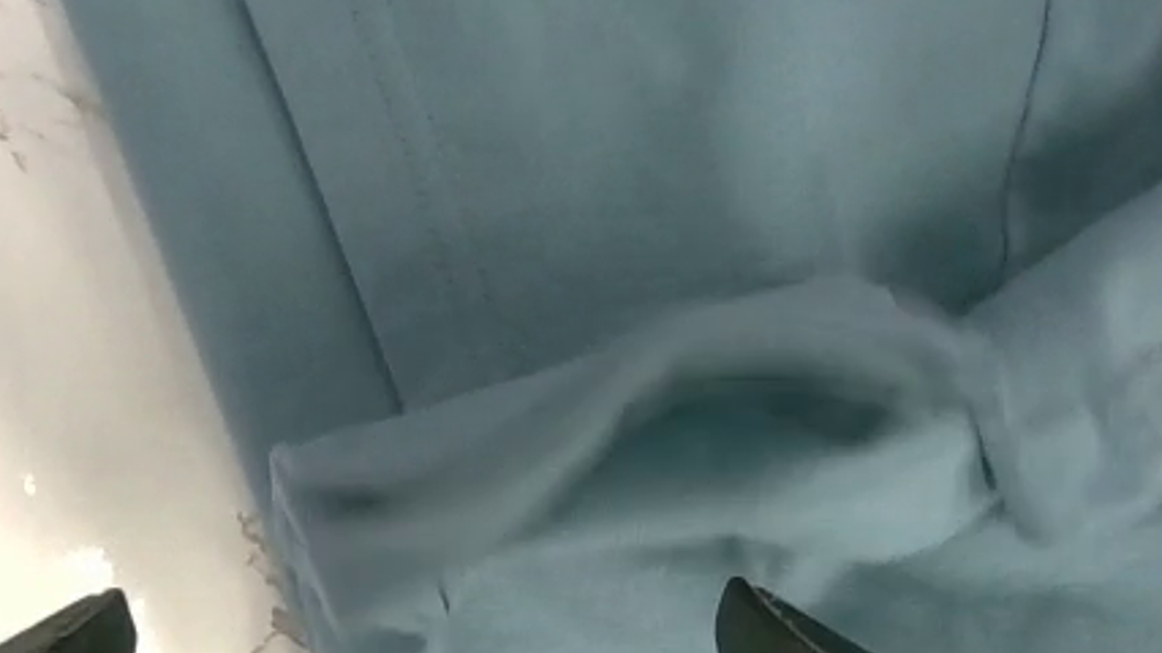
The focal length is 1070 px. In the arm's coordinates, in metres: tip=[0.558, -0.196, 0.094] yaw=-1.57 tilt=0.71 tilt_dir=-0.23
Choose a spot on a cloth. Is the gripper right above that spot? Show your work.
Cloth: at (668, 208)
Going straight down, the gripper lands at: (376, 545)
Offset right in the image ≈ 0.066 m
Offset up in the image ≈ 0.060 m
Image right, in the arm's axes = (cos(yaw), sin(yaw)) = (cos(-1.57), sin(-1.57)) = (0.001, -1.000)
Image up, in the arm's axes = (-sin(yaw), cos(yaw)) = (1.000, 0.001)
Move = offset right × image right + offset up × image up = 0.066 × (0.001, -1.000) + 0.060 × (1.000, 0.001) = (0.060, -0.066) m
Target = tip + move = (0.558, -0.196) + (0.060, -0.066) = (0.618, -0.262) m
Distance to move = √(0.060² + (-0.066)²) = 0.089 m
Lined up (within 0.02 m)? 0.089 ≥ 0.02, so no
